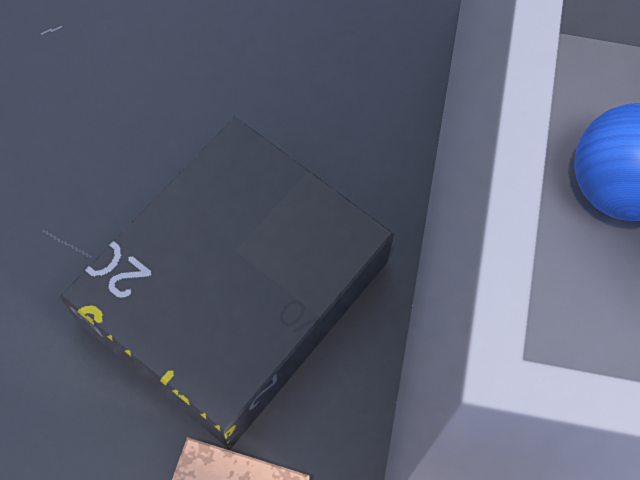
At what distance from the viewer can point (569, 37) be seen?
372mm

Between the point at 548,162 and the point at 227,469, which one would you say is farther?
the point at 548,162

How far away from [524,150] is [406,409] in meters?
0.121

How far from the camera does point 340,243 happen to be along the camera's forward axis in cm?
31.2

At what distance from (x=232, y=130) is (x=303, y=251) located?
50 millimetres

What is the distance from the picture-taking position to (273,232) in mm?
313

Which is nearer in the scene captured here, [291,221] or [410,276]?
[291,221]

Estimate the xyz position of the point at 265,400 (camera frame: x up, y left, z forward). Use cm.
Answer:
(-5.1, 1.7, 31.0)

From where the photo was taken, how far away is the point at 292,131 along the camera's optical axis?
0.358 m

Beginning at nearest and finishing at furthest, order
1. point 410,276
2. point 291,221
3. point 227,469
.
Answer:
point 227,469, point 291,221, point 410,276

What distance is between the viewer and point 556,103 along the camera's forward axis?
361 mm

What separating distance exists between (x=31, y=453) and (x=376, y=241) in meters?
0.130

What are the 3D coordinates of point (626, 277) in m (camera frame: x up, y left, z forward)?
(-0.013, -0.106, 0.336)

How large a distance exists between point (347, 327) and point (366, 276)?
0.021 meters

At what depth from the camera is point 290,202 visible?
317 millimetres

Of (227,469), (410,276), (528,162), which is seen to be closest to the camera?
(528,162)

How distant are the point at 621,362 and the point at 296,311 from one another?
0.112m

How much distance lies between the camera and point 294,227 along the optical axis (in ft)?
1.028

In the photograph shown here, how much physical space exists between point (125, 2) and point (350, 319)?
154 millimetres

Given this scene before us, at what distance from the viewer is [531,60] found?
0.564 ft

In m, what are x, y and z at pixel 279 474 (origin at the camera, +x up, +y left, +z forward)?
(-0.070, 0.012, 0.290)

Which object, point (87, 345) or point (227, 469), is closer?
point (227, 469)

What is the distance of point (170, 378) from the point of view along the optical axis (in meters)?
0.294
